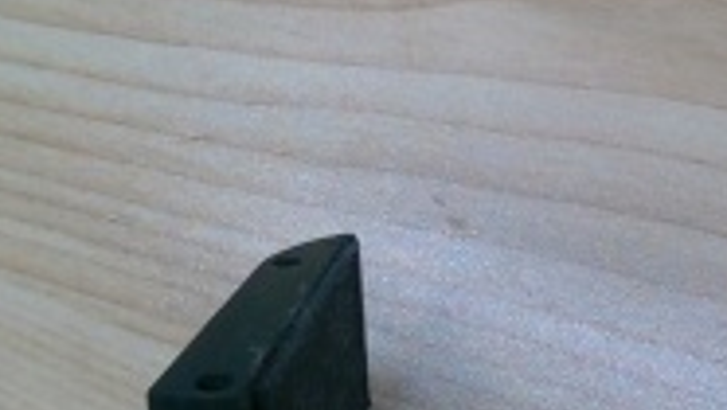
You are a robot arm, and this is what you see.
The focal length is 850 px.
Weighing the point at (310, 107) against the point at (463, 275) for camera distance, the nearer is the point at (463, 275).
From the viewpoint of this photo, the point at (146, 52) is 14.5 cm away.
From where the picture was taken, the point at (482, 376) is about 10.5 cm away.
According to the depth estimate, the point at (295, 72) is 13.8 cm from the camera.
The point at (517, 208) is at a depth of 11.8 cm.
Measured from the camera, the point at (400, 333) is 11.0 cm away.
